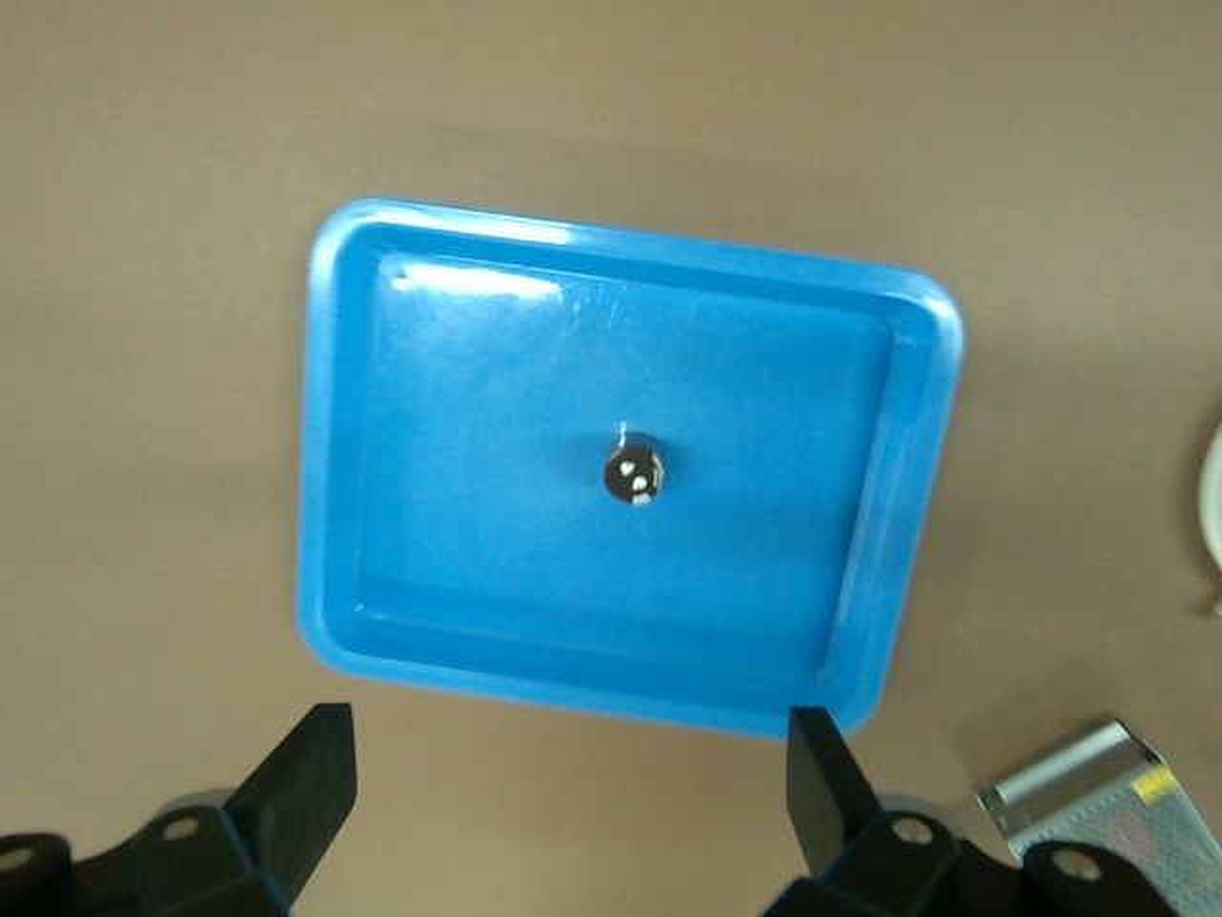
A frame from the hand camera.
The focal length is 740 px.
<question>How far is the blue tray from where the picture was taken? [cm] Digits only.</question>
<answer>40.8</answer>
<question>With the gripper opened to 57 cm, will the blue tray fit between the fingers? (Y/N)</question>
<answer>Y</answer>
